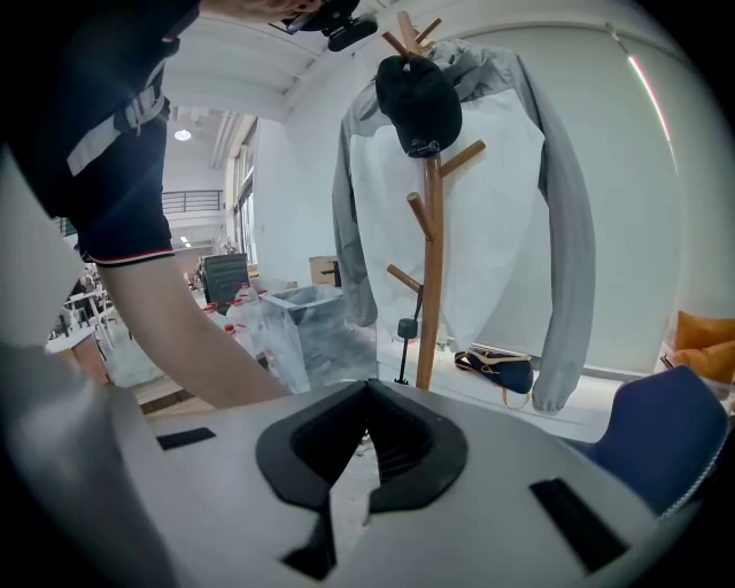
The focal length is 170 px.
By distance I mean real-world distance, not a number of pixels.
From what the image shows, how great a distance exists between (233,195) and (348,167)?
627.1 cm

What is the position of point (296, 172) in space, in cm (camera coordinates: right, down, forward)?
(-66.4, -113.9, 134.8)

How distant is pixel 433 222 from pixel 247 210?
4586 mm

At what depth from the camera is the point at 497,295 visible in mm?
245

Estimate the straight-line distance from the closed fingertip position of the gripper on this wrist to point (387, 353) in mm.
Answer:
1012

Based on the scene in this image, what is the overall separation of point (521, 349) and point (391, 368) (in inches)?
30.37

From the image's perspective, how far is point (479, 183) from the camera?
216 millimetres

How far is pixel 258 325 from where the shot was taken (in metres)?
1.306

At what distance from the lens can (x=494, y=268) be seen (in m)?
0.235

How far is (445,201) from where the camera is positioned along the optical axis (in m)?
0.261

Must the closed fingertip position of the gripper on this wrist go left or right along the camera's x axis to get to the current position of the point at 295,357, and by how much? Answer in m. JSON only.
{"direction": "left", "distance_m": 0.337}

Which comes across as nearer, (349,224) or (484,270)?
(484,270)

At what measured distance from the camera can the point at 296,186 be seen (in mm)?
1386

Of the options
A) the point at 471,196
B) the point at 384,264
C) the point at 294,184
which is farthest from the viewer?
the point at 294,184

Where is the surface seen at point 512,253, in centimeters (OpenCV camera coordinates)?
(21.6, -6.3, 21.3)

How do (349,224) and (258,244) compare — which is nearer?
(349,224)

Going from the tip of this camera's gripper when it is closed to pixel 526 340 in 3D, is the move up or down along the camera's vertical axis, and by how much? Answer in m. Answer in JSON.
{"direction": "down", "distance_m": 0.182}

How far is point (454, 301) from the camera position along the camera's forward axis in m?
0.286

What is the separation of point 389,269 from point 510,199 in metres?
0.240

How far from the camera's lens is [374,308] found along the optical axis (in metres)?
0.504

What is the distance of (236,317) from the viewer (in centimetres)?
117.7

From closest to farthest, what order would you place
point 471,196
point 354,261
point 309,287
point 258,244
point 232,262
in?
point 471,196 < point 354,261 < point 309,287 < point 232,262 < point 258,244

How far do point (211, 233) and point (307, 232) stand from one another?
571.7 centimetres

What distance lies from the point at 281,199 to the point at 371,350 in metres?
1.761

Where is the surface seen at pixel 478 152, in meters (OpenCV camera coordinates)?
(0.174, -0.228, 0.201)

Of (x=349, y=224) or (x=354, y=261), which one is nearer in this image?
(x=349, y=224)

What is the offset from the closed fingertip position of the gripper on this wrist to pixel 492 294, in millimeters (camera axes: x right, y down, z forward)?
(208, -55, 142)
